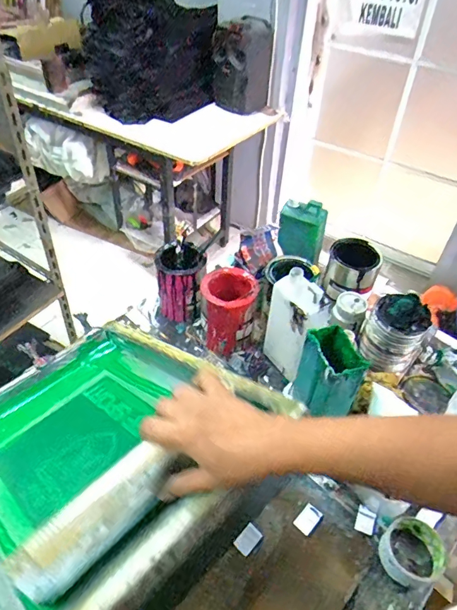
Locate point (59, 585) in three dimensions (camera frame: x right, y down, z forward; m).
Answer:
(-0.162, 0.268, 0.411)

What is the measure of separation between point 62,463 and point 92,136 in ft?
5.876

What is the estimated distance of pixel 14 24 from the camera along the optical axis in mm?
2300

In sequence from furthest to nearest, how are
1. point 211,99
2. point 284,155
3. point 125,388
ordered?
point 284,155, point 211,99, point 125,388

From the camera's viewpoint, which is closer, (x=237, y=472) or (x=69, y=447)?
(x=237, y=472)

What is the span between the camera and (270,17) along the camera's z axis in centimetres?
177.1

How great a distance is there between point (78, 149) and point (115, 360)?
5.449ft

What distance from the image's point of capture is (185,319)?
3.076 feet

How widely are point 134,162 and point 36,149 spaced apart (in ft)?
2.192

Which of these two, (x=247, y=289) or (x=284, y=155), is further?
(x=284, y=155)

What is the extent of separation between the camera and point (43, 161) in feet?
7.569

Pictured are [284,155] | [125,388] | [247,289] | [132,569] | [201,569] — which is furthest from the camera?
[284,155]

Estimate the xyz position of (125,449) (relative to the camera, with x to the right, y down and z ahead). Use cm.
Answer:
(-14.7, 20.6, 61.1)

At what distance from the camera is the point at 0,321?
1520 millimetres

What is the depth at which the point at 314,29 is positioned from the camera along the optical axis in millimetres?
1886

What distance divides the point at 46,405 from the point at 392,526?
0.609m

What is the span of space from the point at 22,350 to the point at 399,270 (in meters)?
2.106

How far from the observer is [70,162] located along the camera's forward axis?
221.3 cm

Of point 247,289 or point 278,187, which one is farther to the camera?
point 278,187

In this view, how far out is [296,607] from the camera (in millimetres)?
593

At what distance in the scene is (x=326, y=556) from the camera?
2.118 ft

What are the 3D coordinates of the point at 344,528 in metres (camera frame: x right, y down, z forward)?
(0.182, 0.351, 0.675)

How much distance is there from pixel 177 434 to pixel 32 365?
48.6 centimetres
